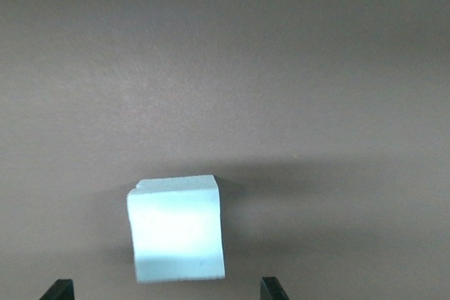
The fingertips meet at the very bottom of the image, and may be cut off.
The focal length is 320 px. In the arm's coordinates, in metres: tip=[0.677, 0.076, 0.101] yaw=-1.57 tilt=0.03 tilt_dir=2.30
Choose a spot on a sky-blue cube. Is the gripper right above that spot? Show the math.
Sky-blue cube: at (175, 229)
Spot straight below the gripper: (174, 268)
Error right in the picture ≈ 0.001 m
Error up in the picture ≈ 0.026 m
Picture right, in the arm's axes = (cos(yaw), sin(yaw)) = (cos(-1.57), sin(-1.57)) = (0.001, -1.000)
Picture up, in the arm's axes = (-sin(yaw), cos(yaw)) = (1.000, 0.001)
Move = error right * picture right + error up * picture up = 0.001 * (0.001, -1.000) + 0.026 * (1.000, 0.001) = (0.026, -0.001) m
Target = tip + move = (0.677, 0.076) + (0.026, -0.001) = (0.703, 0.075) m
Distance to move = sqrt(0.026^2 + (-0.001)^2) = 0.026 m
Lined up (within 0.02 m)? 0.026 >= 0.02, so no
